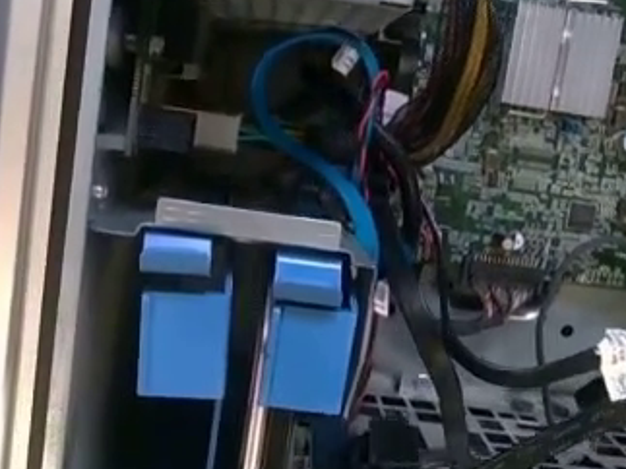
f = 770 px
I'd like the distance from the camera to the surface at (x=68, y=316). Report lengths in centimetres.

17.0 centimetres

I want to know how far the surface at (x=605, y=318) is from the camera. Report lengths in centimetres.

34.7 centimetres

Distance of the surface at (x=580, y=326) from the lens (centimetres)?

34.8 centimetres

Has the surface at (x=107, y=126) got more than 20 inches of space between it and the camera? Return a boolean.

False

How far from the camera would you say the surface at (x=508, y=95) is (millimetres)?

304 millimetres

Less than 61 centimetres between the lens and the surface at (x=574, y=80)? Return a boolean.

True

